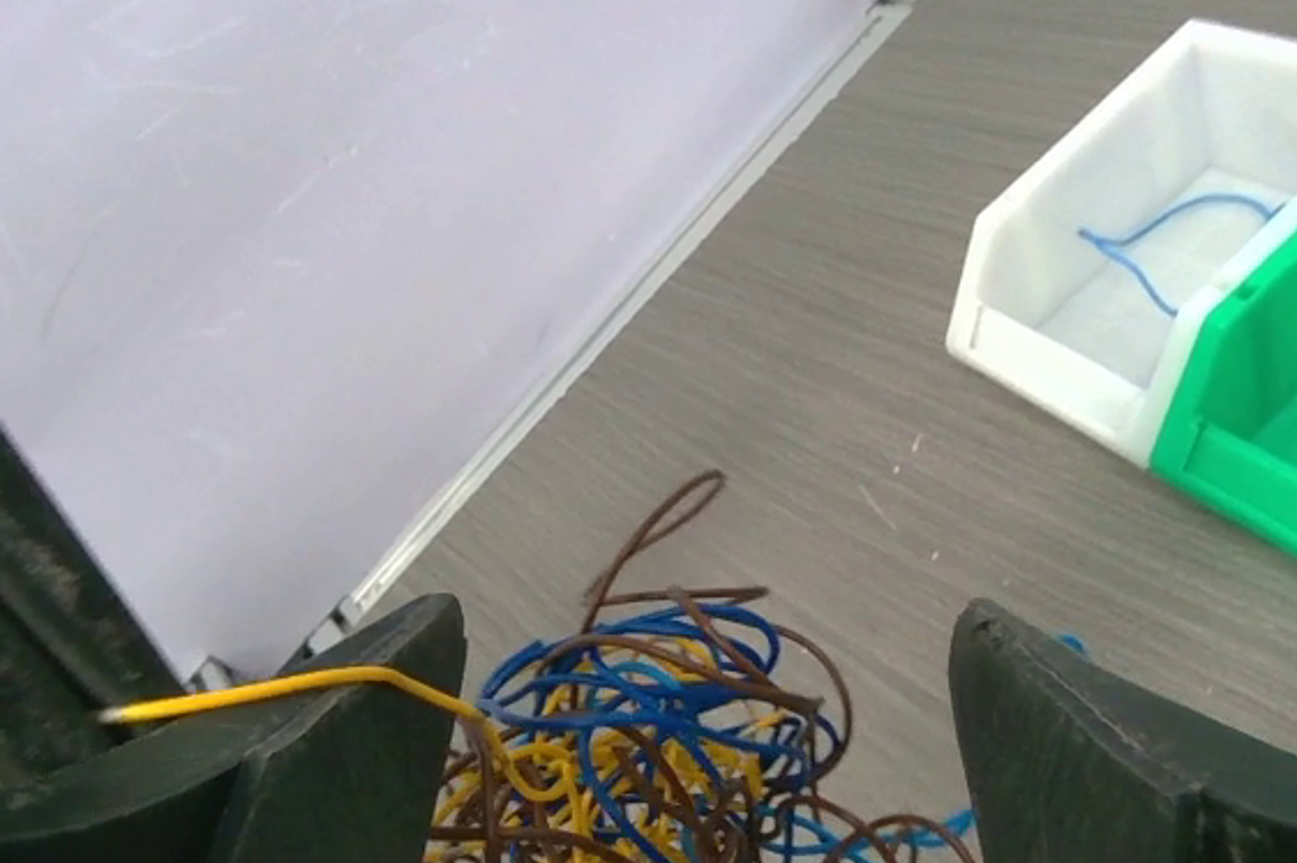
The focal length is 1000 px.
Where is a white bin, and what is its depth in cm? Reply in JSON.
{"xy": [1251, 116], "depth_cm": 45.9}
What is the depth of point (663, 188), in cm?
75.4
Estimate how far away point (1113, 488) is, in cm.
43.7
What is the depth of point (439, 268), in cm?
66.4
